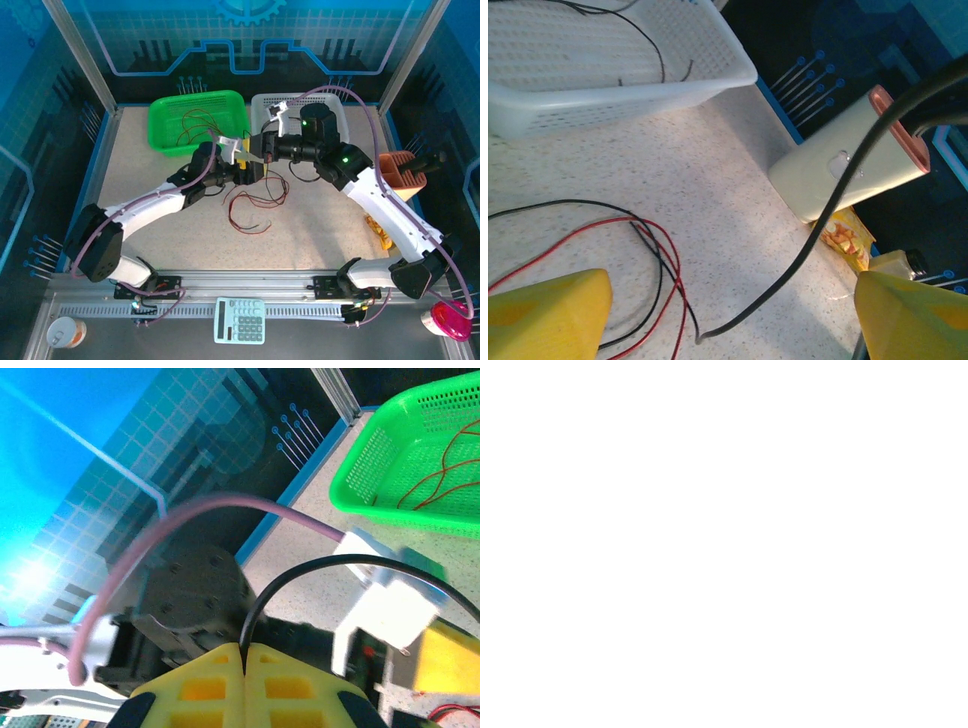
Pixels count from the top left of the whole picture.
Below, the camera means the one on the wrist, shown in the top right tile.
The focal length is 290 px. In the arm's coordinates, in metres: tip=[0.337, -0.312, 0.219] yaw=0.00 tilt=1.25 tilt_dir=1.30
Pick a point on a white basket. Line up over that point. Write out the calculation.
White basket: at (637, 89)
Where the gripper would land: (563, 356)
Gap right in the image ≈ -0.032 m (measured in the arm's xy plane; from this camera angle, the point appears right of the landing spot)
Gap up in the image ≈ 0.187 m
Image right, in the arm's axes = (cos(yaw), sin(yaw)) = (cos(0.00), sin(0.00)) = (1.000, 0.000)
Image up, in the arm's axes = (-sin(yaw), cos(yaw)) = (0.000, 1.000)
Move = gap right × image right + gap up × image up = -0.032 × (1.000, 0.000) + 0.187 × (0.000, 1.000) = (-0.032, 0.187) m
Goal = tip + move = (0.337, -0.312) + (-0.032, 0.187) = (0.305, -0.125) m
Distance to move = √((-0.032)² + 0.187²) = 0.190 m
Already lined up (within 0.02 m)? 0.190 ≥ 0.02, so no
